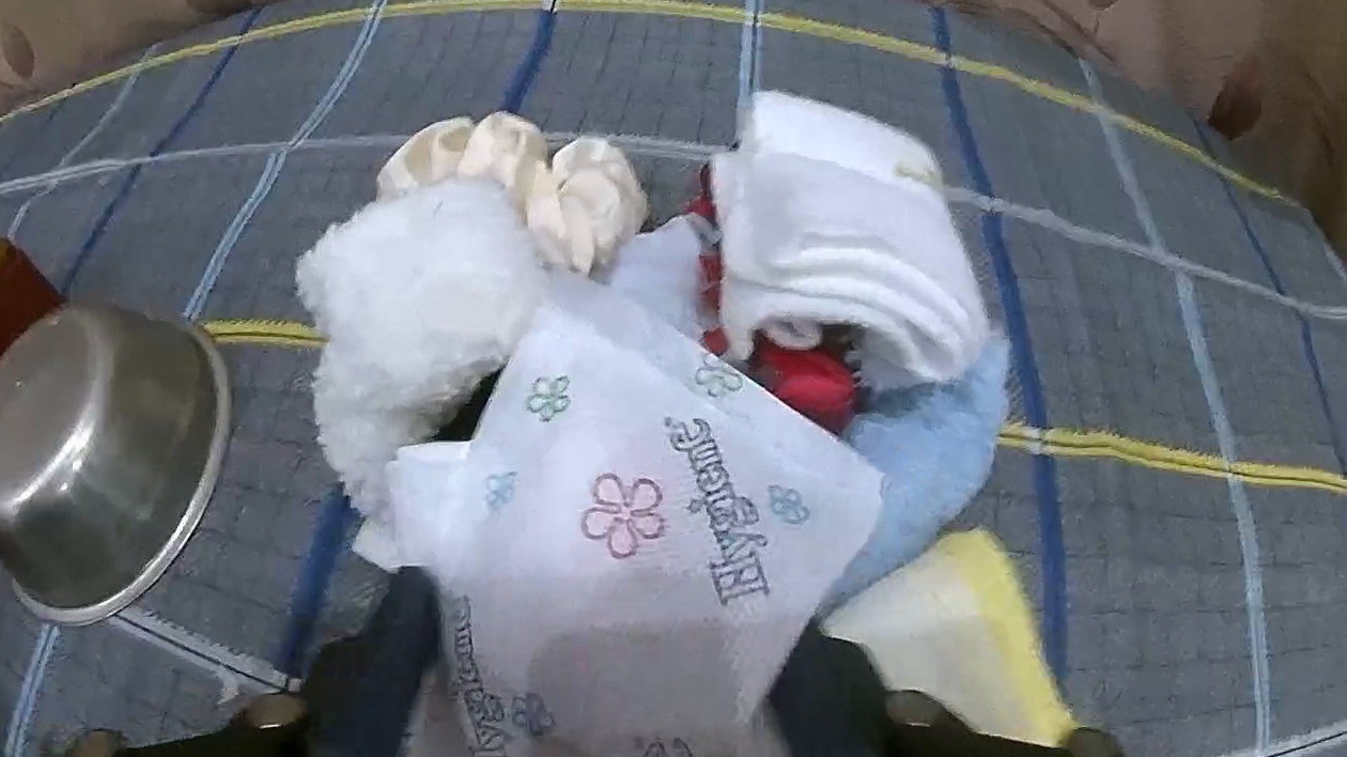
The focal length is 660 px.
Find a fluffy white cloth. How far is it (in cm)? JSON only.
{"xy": [424, 291], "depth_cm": 12.4}
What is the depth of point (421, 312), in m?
0.122
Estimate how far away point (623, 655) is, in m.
0.094
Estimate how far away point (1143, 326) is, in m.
0.194
